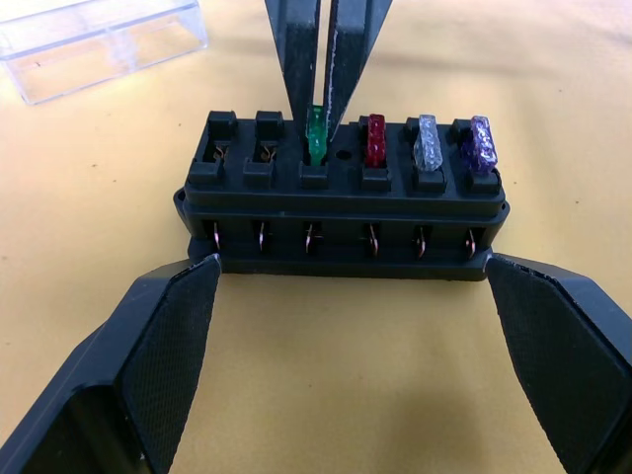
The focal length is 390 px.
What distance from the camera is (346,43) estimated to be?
0.102 m

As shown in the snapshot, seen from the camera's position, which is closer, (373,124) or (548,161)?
(373,124)

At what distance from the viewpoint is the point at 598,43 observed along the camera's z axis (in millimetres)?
221

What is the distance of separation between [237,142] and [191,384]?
7.2cm

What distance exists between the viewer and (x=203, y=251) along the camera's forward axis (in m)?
0.117

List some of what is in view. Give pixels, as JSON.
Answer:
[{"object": "clear cover", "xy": [100, 44]}]

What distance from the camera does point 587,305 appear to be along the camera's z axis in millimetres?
66

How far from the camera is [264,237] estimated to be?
11.6 centimetres

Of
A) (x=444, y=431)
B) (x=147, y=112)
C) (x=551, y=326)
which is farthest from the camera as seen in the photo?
(x=147, y=112)

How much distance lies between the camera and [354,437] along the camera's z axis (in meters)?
0.095

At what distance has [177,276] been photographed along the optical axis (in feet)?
0.252

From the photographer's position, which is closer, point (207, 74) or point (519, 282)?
point (519, 282)

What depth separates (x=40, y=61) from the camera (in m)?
0.199

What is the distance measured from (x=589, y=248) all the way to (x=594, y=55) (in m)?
0.146

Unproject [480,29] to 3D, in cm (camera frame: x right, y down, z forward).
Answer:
(9.9, -12.3, 22.9)

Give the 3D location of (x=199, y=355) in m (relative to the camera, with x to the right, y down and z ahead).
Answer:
(-0.026, 0.027, 0.086)

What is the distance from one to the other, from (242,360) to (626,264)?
0.127 m

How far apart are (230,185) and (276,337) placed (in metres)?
0.046
